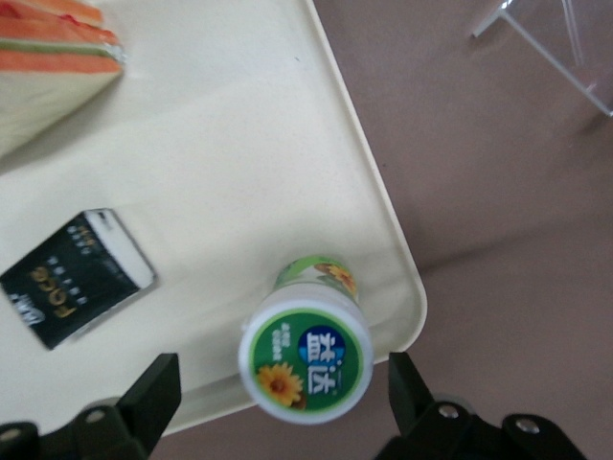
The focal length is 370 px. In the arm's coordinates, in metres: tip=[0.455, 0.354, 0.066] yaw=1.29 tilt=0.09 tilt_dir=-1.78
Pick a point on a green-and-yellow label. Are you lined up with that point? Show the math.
Green-and-yellow label: at (305, 356)
Spot straight below the gripper: (287, 357)
Error right in the picture: about 0.008 m
Error up in the picture: about 0.004 m
Picture right, in the arm's axes = (cos(yaw), sin(yaw)) = (cos(1.29), sin(1.29)) = (0.277, 0.961)
Picture up, in the arm's axes = (-sin(yaw), cos(yaw)) = (-0.961, 0.277)
Move = error right * picture right + error up * picture up = 0.008 * (0.277, 0.961) + 0.004 * (-0.961, 0.277) = (-0.002, 0.009) m
New position = tip + move = (0.455, 0.354) + (-0.002, 0.009) = (0.453, 0.363) m
Length of the move = sqrt((-0.002)^2 + 0.009^2) = 0.009 m
Lined up (within 0.02 m)? 0.009 < 0.02, so yes
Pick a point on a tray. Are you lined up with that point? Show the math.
Tray: at (239, 144)
Spot straight below the gripper: (287, 357)
Error right in the picture: about -0.038 m
Error up in the picture: about 0.095 m
Picture right, in the arm's axes = (cos(yaw), sin(yaw)) = (cos(1.29), sin(1.29)) = (0.277, 0.961)
Picture up, in the arm's axes = (-sin(yaw), cos(yaw)) = (-0.961, 0.277)
Move = error right * picture right + error up * picture up = -0.038 * (0.277, 0.961) + 0.095 * (-0.961, 0.277) = (-0.102, -0.010) m
New position = tip + move = (0.455, 0.354) + (-0.102, -0.010) = (0.353, 0.344) m
Length of the move = sqrt((-0.102)^2 + (-0.010)^2) = 0.102 m
Lined up (within 0.02 m)? 0.102 >= 0.02, so no
